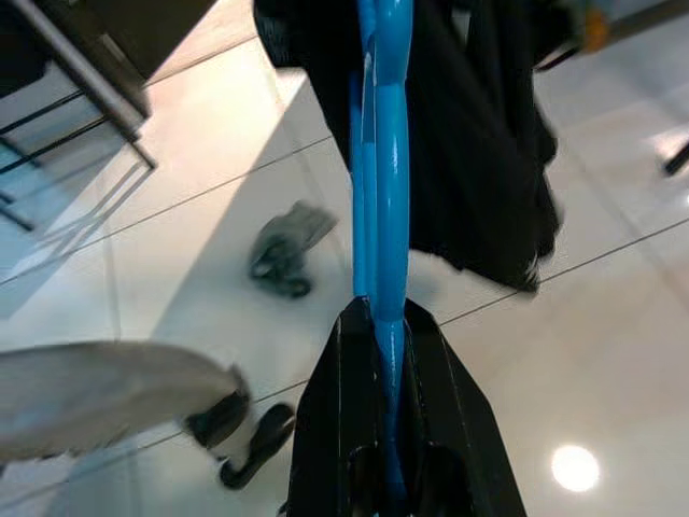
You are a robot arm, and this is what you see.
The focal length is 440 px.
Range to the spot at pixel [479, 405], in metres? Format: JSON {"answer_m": 0.072}
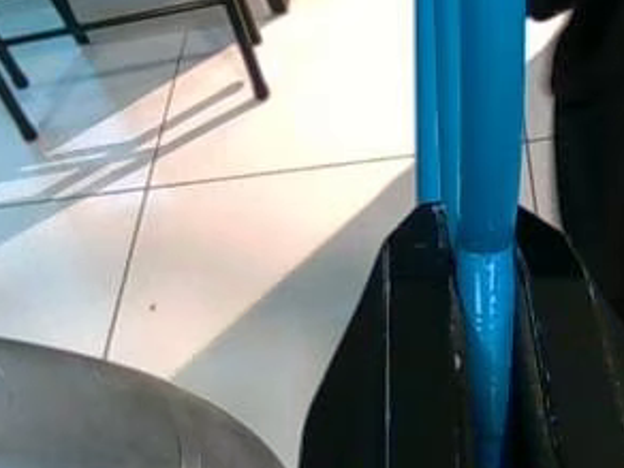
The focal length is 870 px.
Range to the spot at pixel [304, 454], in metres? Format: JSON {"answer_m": 0.080}
